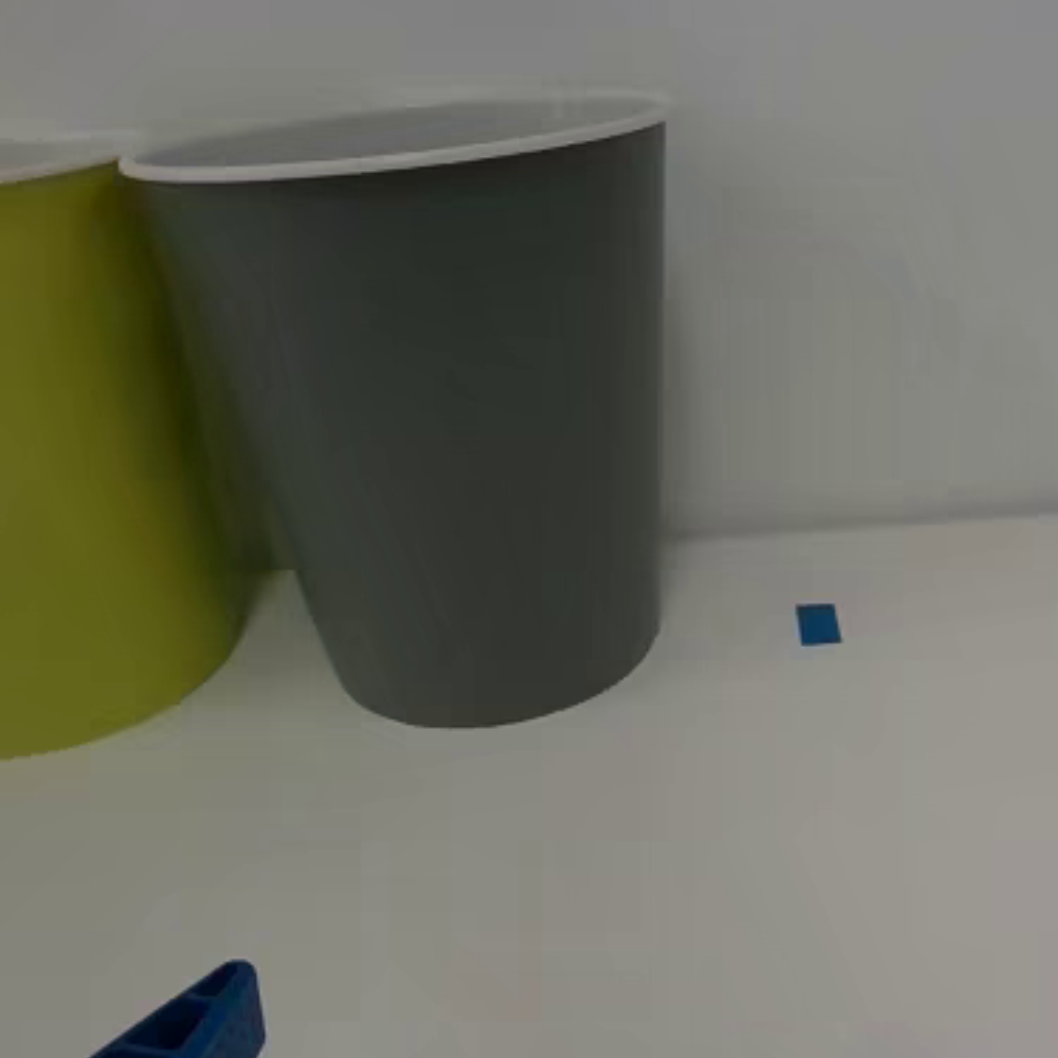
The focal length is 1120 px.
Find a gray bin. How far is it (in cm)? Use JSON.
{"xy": [452, 435], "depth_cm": 40.0}
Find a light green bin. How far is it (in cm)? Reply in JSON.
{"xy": [88, 464], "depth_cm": 43.5}
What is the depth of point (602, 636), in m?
0.482
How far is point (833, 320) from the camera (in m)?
0.570
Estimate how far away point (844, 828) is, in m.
0.408
